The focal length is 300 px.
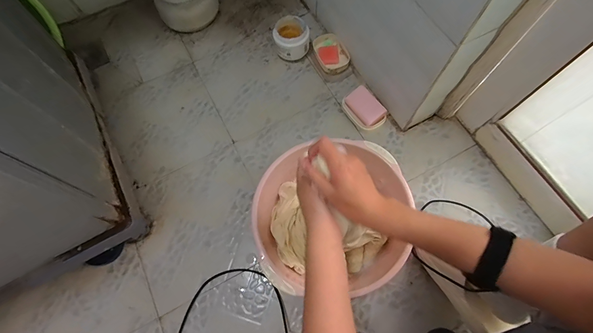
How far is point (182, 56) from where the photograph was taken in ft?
2.98

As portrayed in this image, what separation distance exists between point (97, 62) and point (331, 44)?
28.29 inches

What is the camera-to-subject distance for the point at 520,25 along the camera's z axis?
1.651ft

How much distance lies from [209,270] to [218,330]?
12.3cm

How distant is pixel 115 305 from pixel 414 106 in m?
0.82

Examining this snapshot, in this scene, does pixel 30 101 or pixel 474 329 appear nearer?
pixel 30 101

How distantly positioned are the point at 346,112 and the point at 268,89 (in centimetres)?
23.1

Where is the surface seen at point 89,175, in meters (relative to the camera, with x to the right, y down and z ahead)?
(-0.396, 0.017, 0.567)

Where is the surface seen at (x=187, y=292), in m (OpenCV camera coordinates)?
(-0.241, 0.279, 0.655)

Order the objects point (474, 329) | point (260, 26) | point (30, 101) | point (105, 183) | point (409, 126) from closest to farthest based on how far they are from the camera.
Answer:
point (30, 101)
point (474, 329)
point (105, 183)
point (409, 126)
point (260, 26)

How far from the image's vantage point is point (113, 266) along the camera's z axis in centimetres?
68.3

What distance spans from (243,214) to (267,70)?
0.44m

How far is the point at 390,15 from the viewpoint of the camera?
629 millimetres

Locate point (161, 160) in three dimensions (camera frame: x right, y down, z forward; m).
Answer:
(-0.356, -0.017, 0.784)

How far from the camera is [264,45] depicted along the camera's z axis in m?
0.92

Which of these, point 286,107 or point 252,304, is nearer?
point 252,304

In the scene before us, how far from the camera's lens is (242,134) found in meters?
0.80

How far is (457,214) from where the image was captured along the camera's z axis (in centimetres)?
69.2

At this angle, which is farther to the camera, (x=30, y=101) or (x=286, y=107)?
(x=286, y=107)

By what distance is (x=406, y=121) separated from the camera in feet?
2.52

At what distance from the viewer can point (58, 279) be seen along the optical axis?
2.174 feet

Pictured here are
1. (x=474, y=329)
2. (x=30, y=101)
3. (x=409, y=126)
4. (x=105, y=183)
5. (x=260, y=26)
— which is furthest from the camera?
(x=260, y=26)

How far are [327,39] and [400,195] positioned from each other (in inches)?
20.99
